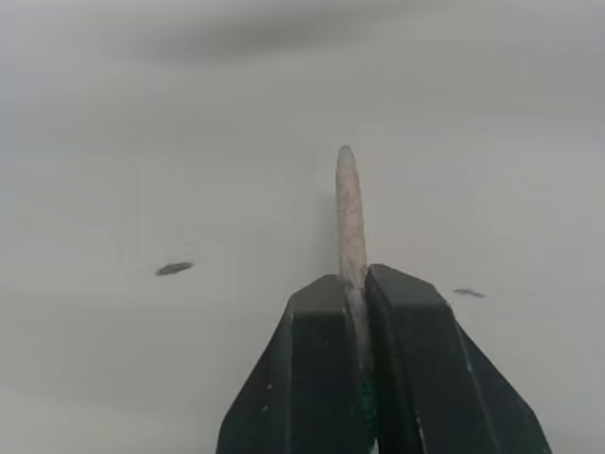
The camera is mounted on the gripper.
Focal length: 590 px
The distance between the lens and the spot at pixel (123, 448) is 10 cm.
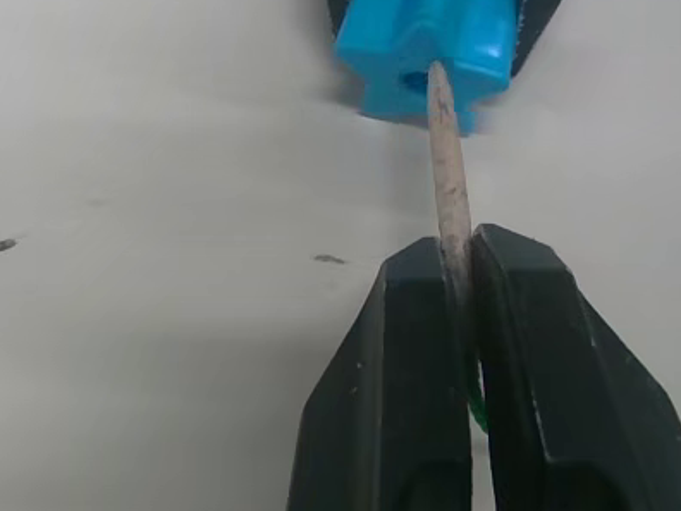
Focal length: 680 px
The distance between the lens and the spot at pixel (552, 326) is 7 cm.
